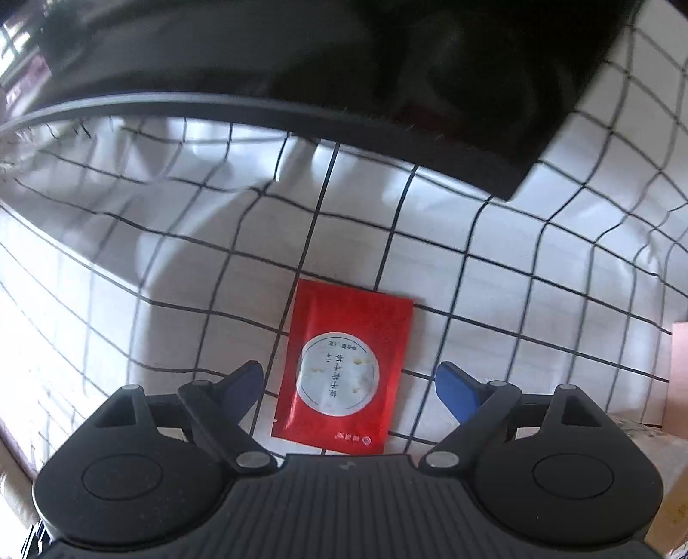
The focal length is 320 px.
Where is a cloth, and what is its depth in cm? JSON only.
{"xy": [156, 245], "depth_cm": 16.2}
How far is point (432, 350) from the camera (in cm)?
17.6
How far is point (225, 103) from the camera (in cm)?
8.5
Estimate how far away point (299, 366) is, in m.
0.177
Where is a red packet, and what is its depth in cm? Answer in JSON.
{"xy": [347, 334], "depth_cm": 17.6}
